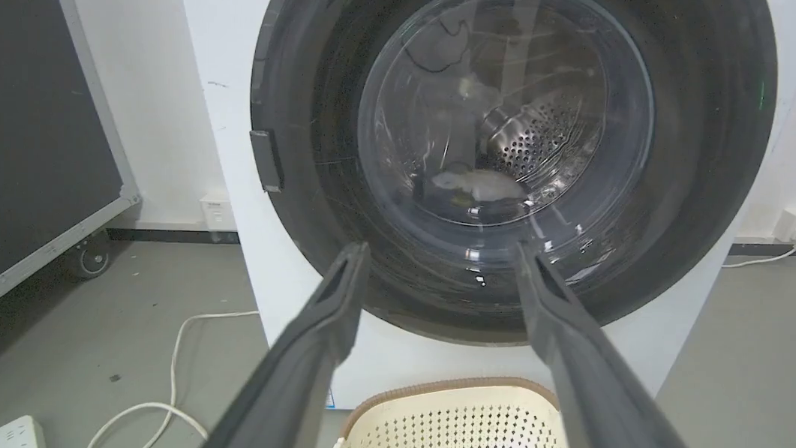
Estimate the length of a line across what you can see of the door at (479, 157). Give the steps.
Physical size ~ 48.9 cm
Edge pixels: (254, 157), (763, 157)
Size in pixels = 763 - 254 = 509 px
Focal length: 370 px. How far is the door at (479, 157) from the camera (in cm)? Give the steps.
Distance = focal length * physical size / size in pixels = 370 * 48.9 / 509 = 35.5 cm
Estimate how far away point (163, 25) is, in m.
0.821
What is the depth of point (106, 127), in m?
0.904
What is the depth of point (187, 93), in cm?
90.0
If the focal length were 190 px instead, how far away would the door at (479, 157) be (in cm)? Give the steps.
Distance = focal length * physical size / size in pixels = 190 * 48.9 / 509 = 18.3 cm
